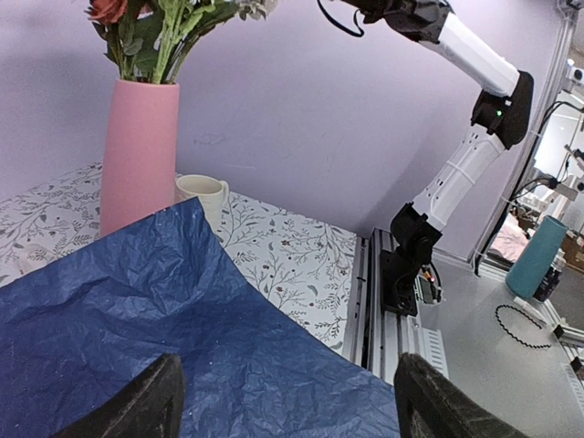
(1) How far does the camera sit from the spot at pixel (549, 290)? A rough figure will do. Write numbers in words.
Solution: sixty-one centimetres
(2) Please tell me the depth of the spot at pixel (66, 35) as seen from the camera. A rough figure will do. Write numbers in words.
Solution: forty-six centimetres
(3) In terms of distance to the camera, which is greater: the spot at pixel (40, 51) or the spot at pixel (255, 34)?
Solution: the spot at pixel (255, 34)
